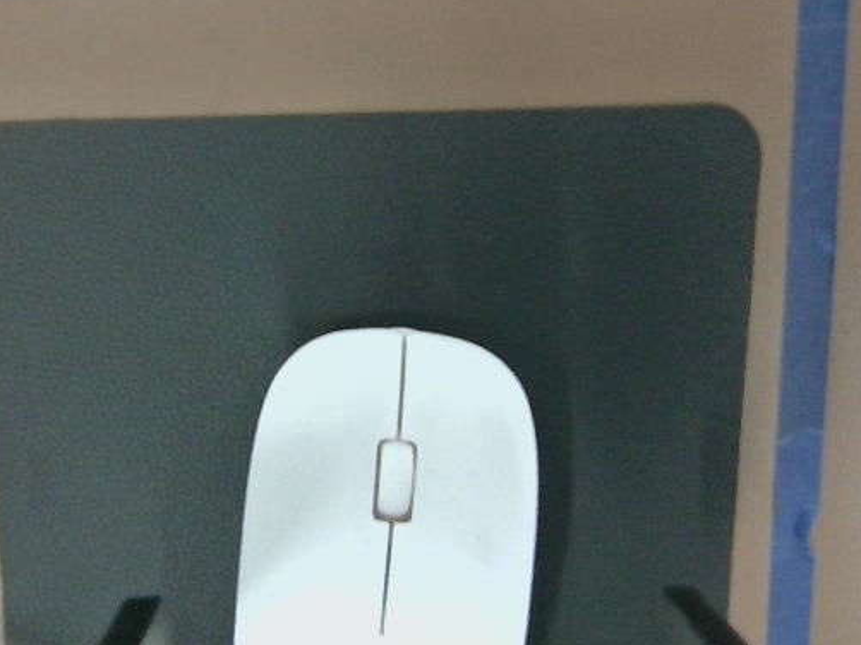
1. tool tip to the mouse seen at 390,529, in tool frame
Move the gripper 0.003 metres left, 0.018 metres up and 0.002 metres back.
